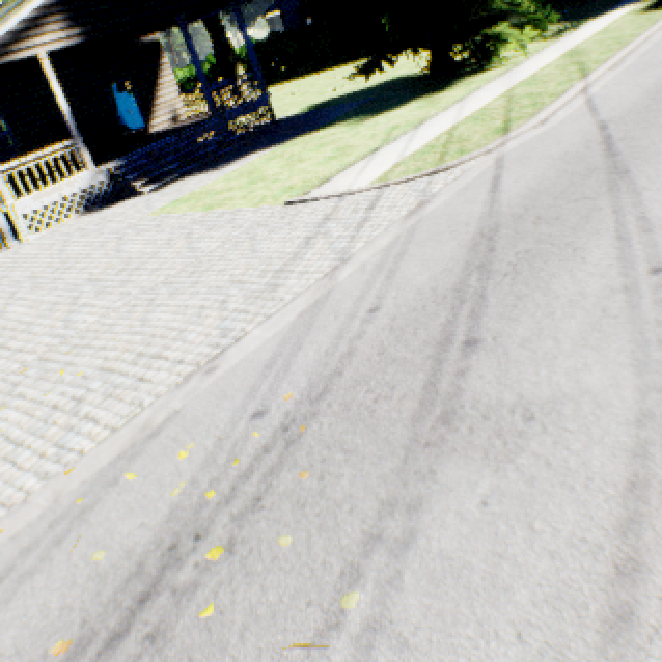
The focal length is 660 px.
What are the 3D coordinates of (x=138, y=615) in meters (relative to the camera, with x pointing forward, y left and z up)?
(4.32, 1.17, -1.67)

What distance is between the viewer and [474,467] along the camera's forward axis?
177 inches

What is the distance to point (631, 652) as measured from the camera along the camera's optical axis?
125 inches

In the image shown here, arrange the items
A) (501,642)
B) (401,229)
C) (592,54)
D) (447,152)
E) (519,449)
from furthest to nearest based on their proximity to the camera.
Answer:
(592,54), (447,152), (401,229), (519,449), (501,642)

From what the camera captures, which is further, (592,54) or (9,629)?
(592,54)

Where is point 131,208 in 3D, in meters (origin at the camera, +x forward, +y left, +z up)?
(17.03, 5.22, 3.26)

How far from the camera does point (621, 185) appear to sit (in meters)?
7.85

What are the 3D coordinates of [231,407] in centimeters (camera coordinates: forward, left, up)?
(616, 90, -65)

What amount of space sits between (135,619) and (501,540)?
7.27 feet

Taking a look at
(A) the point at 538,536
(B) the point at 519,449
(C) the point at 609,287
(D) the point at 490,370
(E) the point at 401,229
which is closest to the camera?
(A) the point at 538,536

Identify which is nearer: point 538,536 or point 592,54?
point 538,536

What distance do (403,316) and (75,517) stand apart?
11.0 feet

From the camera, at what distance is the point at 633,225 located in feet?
22.3

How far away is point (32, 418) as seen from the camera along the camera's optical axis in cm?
718

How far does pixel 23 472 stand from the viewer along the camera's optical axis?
6.28 m

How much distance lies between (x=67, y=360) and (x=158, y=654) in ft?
17.3

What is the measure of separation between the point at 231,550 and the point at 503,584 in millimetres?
1754

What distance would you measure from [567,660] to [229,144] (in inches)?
819

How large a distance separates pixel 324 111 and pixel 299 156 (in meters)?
7.18

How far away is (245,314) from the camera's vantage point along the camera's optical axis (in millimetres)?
7934

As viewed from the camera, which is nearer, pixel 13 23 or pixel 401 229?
pixel 401 229

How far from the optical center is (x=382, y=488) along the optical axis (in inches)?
181

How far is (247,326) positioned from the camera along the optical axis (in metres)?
7.61
